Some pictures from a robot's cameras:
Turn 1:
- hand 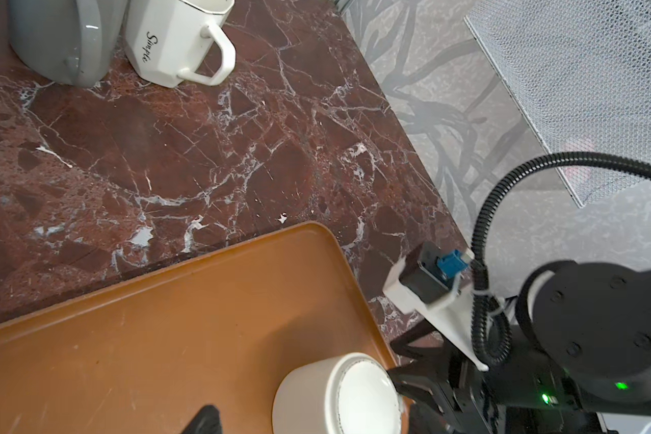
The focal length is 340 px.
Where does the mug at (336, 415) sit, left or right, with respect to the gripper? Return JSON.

{"value": "right"}

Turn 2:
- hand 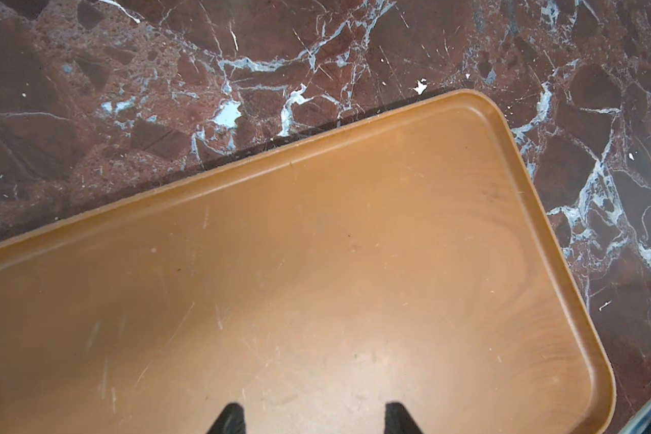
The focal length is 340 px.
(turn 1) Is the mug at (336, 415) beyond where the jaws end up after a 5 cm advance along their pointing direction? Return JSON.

{"value": true}

